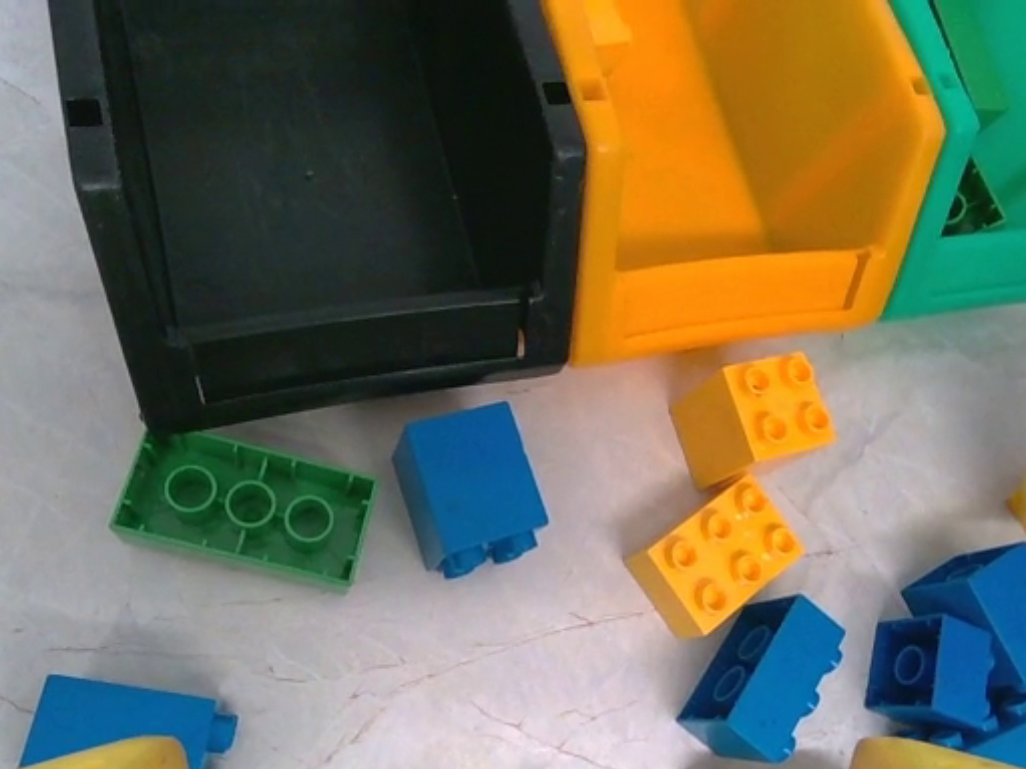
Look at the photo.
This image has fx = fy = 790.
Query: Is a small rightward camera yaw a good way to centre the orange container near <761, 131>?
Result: yes
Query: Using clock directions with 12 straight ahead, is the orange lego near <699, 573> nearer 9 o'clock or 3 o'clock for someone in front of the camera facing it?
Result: 9 o'clock
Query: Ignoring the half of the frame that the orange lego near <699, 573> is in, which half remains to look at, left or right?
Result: left
